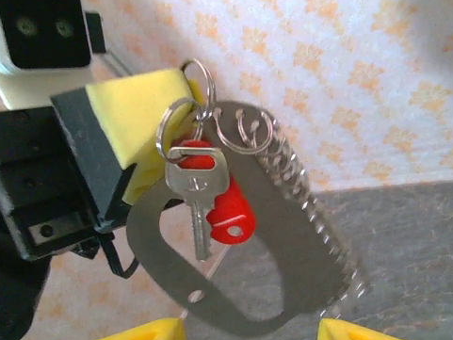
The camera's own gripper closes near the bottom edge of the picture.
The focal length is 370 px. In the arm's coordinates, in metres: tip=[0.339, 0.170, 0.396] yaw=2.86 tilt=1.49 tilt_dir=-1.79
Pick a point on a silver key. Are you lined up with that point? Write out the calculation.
Silver key: pixel (198, 201)
Spot straight below the gripper: below the image
Gap right in the image: about -0.013 m
Gap up in the image: about 0.055 m
Image right, in the arm's axes = (cos(yaw), sin(yaw)) = (cos(2.86), sin(2.86)) = (-0.961, 0.278)
Image up, in the arm's axes = (-sin(yaw), cos(yaw)) = (-0.278, -0.961)
Move = gap right * image right + gap up * image up = -0.013 * (-0.961, 0.278) + 0.055 * (-0.278, -0.961) = (-0.003, -0.056) m
Target = tip + move = (0.339, 0.170) + (-0.003, -0.056) = (0.336, 0.114) m
Length of the move = sqrt((-0.003)^2 + (-0.056)^2) = 0.056 m
Lined up (within 0.02 m)? 0.056 >= 0.02, so no
